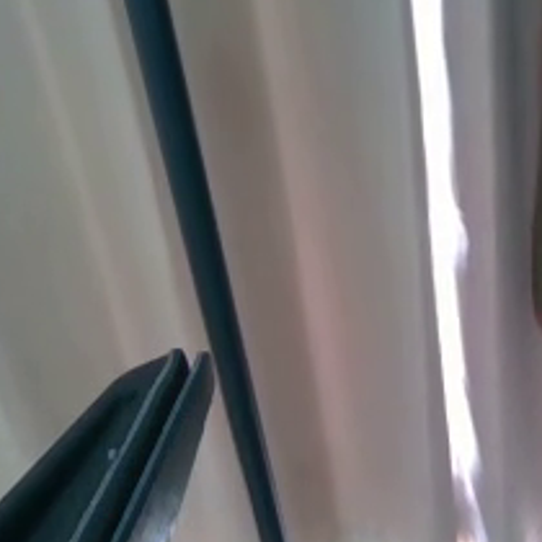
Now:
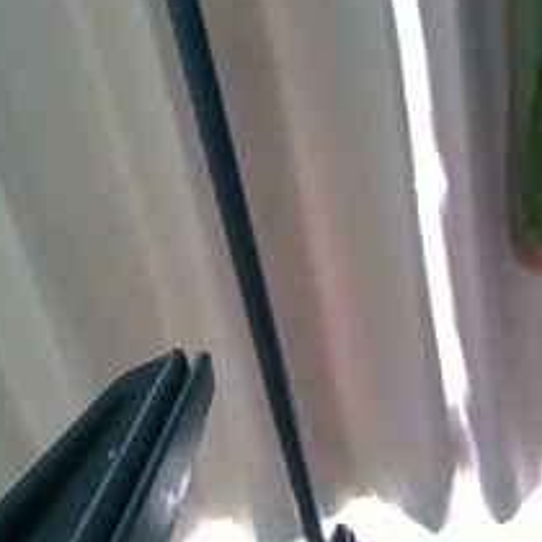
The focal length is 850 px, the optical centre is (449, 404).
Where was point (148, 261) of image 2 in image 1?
[112, 316]
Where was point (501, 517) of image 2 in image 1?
out of view
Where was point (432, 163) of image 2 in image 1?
[449, 217]
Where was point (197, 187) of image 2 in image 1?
[171, 235]
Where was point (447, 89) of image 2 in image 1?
[472, 132]
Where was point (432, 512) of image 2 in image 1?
out of view
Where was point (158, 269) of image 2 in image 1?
[124, 325]
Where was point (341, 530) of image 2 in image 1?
out of view
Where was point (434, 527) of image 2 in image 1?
out of view
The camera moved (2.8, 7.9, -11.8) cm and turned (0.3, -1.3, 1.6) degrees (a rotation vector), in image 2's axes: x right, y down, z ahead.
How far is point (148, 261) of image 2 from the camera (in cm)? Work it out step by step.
In image 1: (112, 316)
Lens distortion: small
Without the rotation = (112, 316) rotated by (-0.3, 1.3, -1.6) degrees = (132, 330)
Parallax in y = 330 - 261 = 69 px
Pixels from centre = 330 - 404 = -74 px
Depth = (focal length · move down - pixels from centre · move ahead) / parallax = (850 · 7.9 - (-74) · (-11.8)) / 69 = (6715 - 873.2) / 69 = 5841.8 / 69 = 84.7 cm
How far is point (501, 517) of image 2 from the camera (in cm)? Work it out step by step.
In image 1: out of view, so can't triangulate
Estimated depth ≈ 106.0 cm
